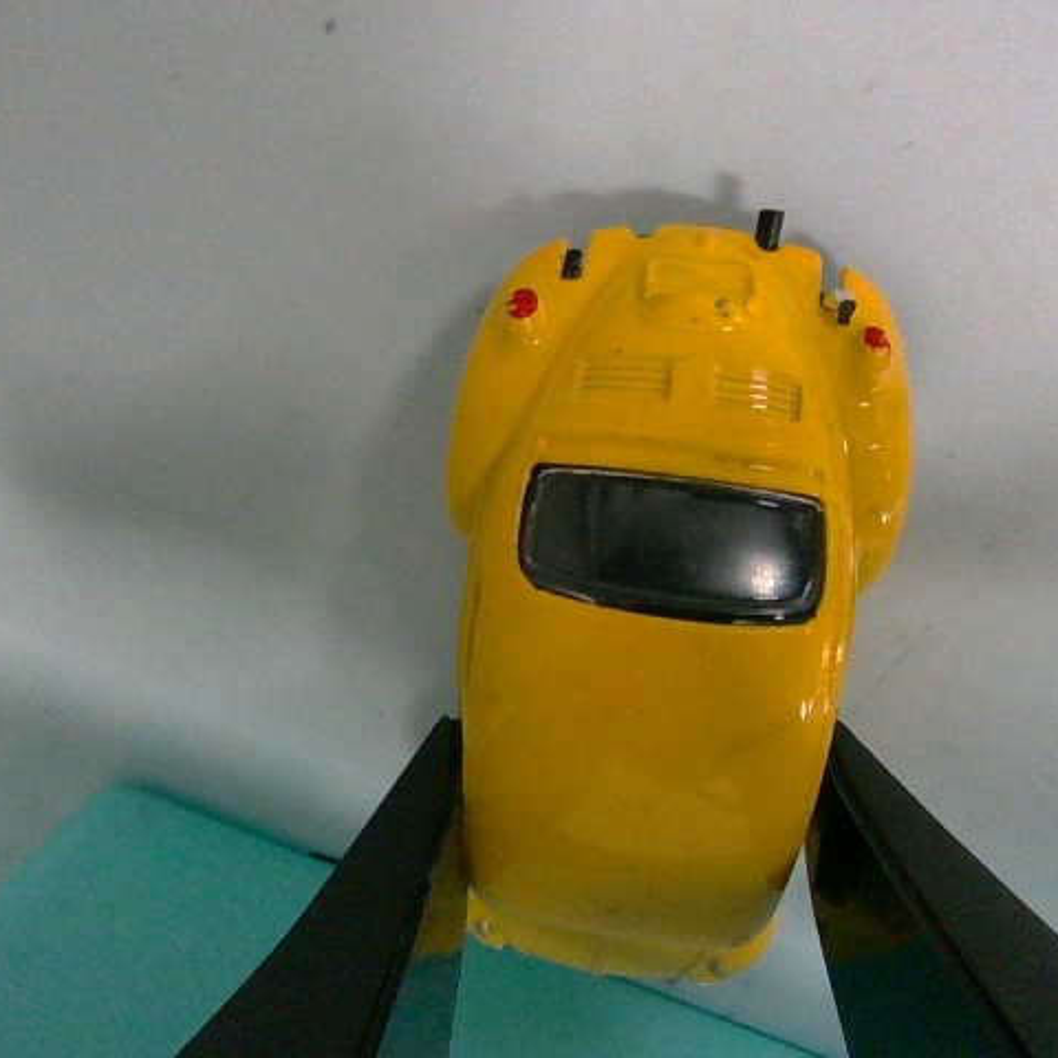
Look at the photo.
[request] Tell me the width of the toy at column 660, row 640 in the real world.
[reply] The toy at column 660, row 640 is roughly 3.5 centimeters across.
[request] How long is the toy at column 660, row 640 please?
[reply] Judging from the image, the toy at column 660, row 640 is about 7.6 centimeters long.
